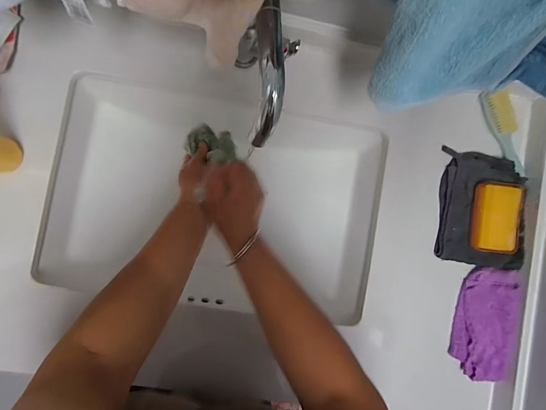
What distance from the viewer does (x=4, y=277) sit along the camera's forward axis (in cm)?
59.4

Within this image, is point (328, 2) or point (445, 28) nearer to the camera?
point (445, 28)

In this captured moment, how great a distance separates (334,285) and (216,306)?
0.228 metres

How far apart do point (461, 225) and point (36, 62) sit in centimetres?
73.9

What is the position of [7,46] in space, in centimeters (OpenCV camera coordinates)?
(-39.1, -23.2, 45.6)

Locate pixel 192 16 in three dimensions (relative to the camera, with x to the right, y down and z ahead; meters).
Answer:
(-0.081, -0.187, 0.319)

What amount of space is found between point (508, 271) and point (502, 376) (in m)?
0.171

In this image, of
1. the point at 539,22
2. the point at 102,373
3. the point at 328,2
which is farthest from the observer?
the point at 328,2

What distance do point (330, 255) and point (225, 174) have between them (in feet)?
1.017

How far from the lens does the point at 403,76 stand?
33.5cm

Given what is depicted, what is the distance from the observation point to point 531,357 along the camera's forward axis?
0.547m

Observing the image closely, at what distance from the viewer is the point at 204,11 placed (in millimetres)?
308

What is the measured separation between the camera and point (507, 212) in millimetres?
568

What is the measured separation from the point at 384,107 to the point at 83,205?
516mm

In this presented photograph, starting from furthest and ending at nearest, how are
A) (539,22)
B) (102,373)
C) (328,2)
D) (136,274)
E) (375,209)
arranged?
(375,209) → (328,2) → (136,274) → (102,373) → (539,22)

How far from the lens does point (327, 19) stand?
0.499m

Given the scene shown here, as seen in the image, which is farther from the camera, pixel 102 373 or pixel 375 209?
pixel 375 209

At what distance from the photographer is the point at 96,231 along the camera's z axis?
1.935ft

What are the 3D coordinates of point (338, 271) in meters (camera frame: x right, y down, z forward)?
(0.123, 0.127, 0.632)

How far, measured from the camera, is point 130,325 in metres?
0.333

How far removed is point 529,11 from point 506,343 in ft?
1.691

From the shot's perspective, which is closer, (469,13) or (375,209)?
(469,13)

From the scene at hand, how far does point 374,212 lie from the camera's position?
0.577 m
